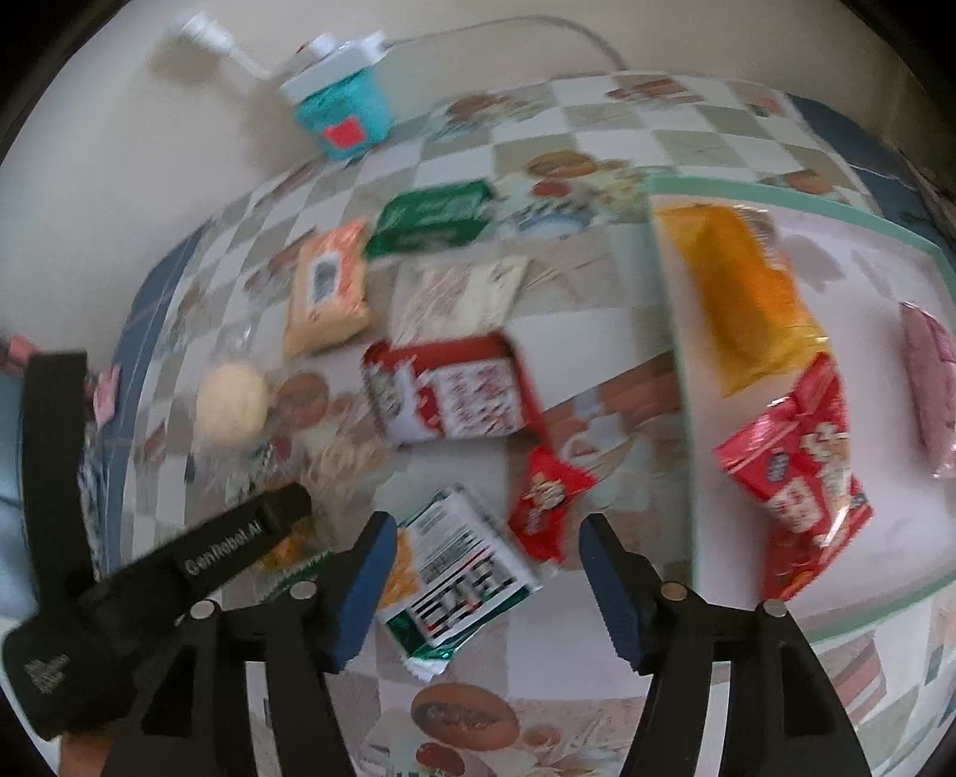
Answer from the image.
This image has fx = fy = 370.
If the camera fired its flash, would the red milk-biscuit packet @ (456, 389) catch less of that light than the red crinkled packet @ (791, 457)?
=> Yes
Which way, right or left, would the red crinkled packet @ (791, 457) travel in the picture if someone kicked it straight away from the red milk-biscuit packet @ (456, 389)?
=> Right
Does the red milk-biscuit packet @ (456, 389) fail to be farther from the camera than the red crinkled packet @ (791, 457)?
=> No
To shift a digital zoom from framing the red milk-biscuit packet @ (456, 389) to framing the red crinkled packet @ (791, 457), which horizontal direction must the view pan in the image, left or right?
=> Right
